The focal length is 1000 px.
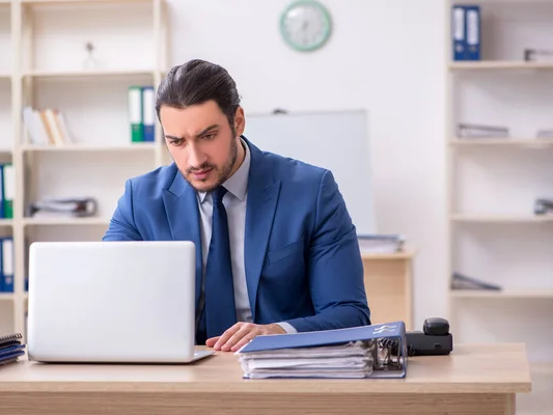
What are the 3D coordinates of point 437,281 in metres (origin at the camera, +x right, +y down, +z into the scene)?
(0.90, 0.41, 5.55)

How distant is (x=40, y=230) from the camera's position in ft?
18.9

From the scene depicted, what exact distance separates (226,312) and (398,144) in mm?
3345

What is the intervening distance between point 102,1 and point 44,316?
3945mm

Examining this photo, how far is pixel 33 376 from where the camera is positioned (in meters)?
1.79

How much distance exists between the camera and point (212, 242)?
2.33m

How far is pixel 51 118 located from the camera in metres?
5.47

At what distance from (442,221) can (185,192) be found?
10.9ft

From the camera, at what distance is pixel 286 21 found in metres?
5.54

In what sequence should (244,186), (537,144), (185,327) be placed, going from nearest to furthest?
(185,327) < (244,186) < (537,144)

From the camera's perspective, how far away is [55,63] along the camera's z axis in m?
5.72

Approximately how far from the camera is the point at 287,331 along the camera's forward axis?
214 cm

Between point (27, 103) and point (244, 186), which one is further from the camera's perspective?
point (27, 103)

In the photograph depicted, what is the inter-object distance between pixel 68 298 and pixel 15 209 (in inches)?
149

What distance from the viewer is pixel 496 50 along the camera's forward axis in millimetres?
5487

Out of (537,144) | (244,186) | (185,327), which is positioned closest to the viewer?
(185,327)

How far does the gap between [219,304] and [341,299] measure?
0.93 ft

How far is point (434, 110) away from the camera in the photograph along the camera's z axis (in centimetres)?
549

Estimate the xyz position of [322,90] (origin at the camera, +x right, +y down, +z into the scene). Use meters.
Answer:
(0.25, -0.65, 5.54)

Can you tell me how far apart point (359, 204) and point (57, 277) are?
3.12m

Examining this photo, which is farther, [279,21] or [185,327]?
[279,21]

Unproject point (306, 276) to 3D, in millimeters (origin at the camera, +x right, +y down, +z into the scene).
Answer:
(72, 166, 2392)
